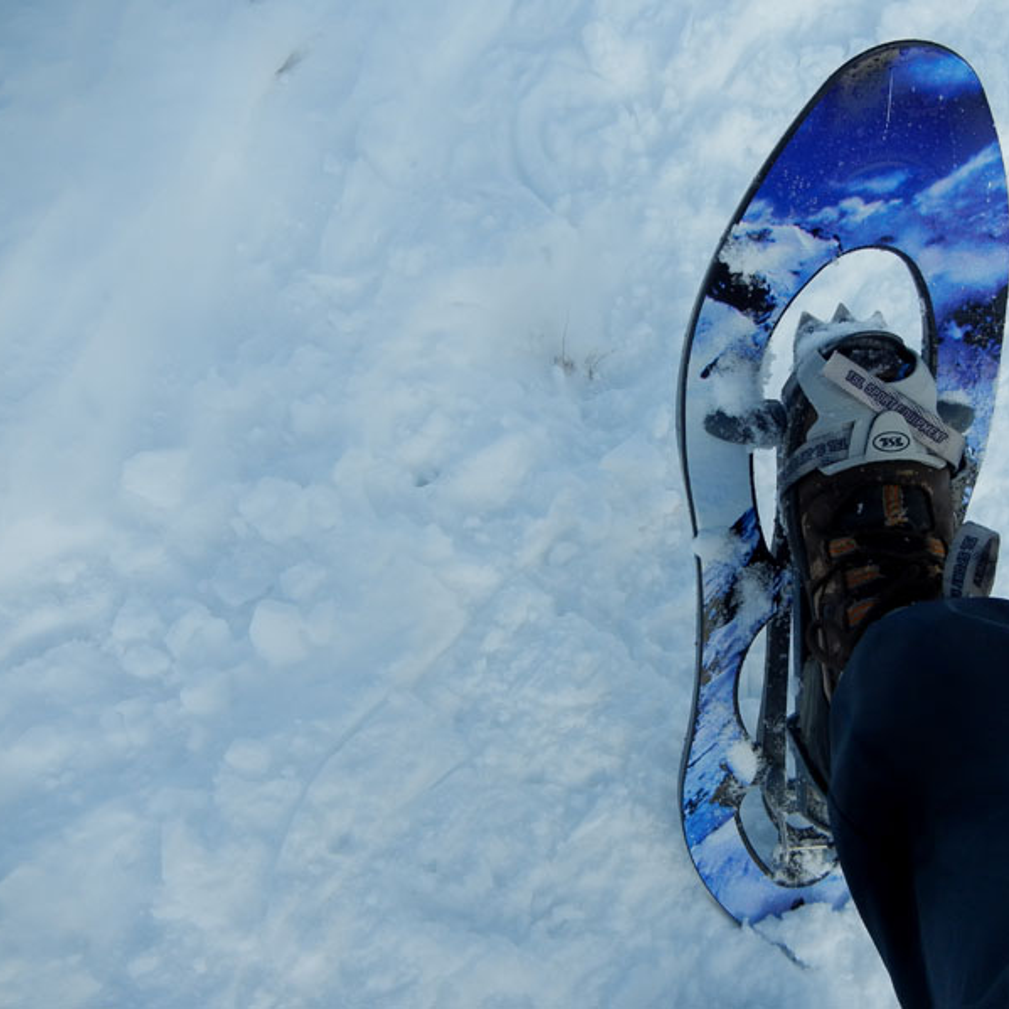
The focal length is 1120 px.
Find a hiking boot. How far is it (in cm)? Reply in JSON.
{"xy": [866, 501], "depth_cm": 65.2}
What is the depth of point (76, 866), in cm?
66.0
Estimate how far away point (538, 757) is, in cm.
70.4
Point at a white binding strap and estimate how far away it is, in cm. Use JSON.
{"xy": [898, 405], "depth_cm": 66.7}
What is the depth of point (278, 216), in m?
0.83
